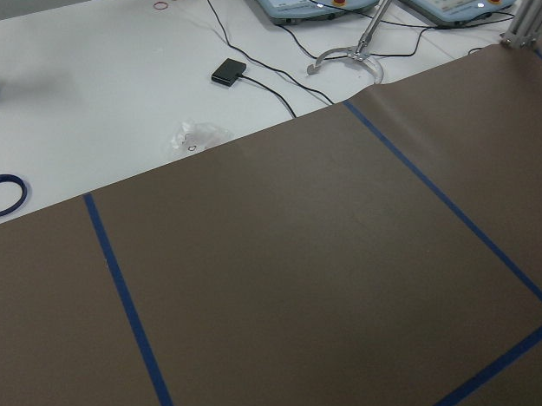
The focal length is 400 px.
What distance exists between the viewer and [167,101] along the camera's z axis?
0.78m

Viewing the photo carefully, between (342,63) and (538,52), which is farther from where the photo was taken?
(342,63)

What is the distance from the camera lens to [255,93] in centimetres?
80.2

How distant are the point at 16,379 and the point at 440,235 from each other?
0.48m

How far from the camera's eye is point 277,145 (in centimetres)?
56.9

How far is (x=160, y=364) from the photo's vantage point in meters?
0.39

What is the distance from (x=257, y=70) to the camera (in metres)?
0.85

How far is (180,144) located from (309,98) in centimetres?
27.3

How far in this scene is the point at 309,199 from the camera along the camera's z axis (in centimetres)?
51.5

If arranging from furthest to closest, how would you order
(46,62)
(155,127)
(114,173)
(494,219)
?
(46,62)
(155,127)
(114,173)
(494,219)

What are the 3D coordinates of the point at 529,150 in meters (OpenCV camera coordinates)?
(0.378, -0.077, 0.588)

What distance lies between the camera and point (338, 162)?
555 mm

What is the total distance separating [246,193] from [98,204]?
0.18m

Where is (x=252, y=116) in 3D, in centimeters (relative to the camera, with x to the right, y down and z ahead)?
(-3.4, -16.3, 76.0)

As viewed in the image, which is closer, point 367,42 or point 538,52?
point 538,52

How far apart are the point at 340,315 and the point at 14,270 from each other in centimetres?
35.7

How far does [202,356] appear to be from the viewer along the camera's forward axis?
0.39 metres

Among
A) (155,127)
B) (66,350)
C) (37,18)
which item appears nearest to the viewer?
(66,350)

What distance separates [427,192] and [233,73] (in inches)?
18.84

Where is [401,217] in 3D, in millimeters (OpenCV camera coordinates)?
(163, 18, 505)

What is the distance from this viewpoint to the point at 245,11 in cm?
98.0

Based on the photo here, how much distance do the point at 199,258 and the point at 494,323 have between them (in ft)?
1.08
